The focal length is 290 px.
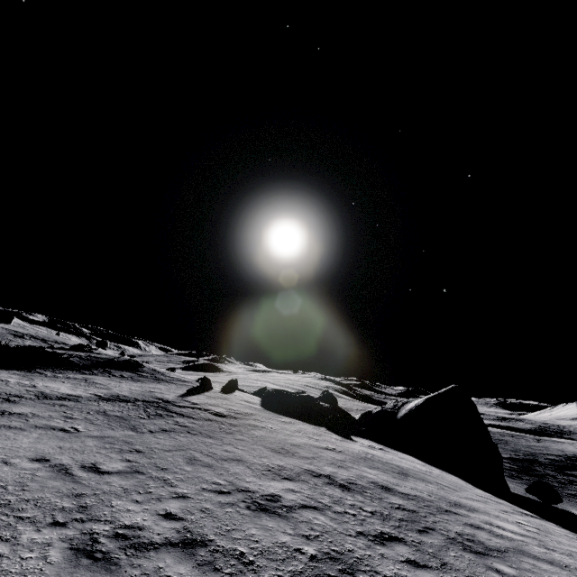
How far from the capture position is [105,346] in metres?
69.8

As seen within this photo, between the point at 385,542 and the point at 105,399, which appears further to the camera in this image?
the point at 105,399

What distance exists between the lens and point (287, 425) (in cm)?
2012

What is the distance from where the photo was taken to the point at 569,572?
292 inches

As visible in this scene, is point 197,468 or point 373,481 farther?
point 373,481

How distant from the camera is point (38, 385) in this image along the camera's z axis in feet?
68.8

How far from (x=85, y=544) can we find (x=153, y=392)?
20657 millimetres

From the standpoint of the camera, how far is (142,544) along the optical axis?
5.88 m

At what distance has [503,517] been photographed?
11164 millimetres

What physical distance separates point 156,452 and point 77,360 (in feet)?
96.4

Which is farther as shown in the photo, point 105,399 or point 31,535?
point 105,399

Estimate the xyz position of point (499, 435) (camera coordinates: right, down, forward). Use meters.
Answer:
(43.72, 30.48, 59.66)

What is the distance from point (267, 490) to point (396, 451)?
15391 millimetres

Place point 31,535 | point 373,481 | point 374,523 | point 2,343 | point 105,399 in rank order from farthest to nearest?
1. point 2,343
2. point 105,399
3. point 373,481
4. point 374,523
5. point 31,535

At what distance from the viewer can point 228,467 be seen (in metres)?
10.7

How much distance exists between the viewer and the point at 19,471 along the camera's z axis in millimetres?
8039

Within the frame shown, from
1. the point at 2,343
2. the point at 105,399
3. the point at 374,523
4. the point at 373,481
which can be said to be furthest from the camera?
the point at 2,343

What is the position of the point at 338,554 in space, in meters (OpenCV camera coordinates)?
(1.13, 6.00, 6.52)

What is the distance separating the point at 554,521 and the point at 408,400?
16280 millimetres

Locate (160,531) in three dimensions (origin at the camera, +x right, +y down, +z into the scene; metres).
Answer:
(-2.82, 5.37, 6.38)

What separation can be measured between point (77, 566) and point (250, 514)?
392 cm

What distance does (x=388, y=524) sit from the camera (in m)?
8.37

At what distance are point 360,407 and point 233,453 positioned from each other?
236 feet
